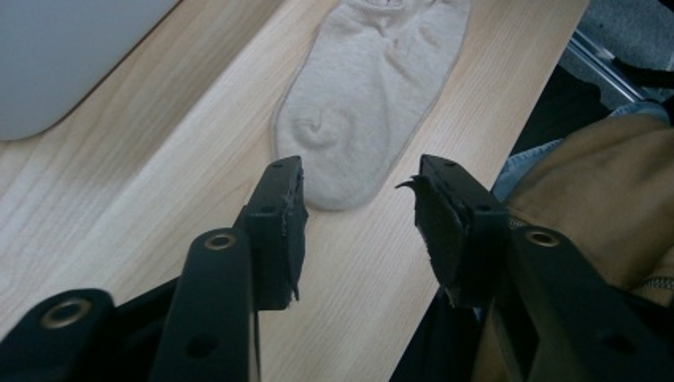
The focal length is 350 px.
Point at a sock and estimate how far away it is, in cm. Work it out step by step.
Position in the image: (366, 88)
Edges: (306, 60), (422, 120)
Size in the image = √((422 - 306)² + (120 - 60)²) = 131 px
Actual size ≈ 8.1 cm
Depth = focal length · actual size / size in the image = 350 · 8.1 / 131 = 21.6 cm
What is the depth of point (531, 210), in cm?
27.5
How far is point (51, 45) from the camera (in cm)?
17.3
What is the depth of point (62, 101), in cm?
16.8
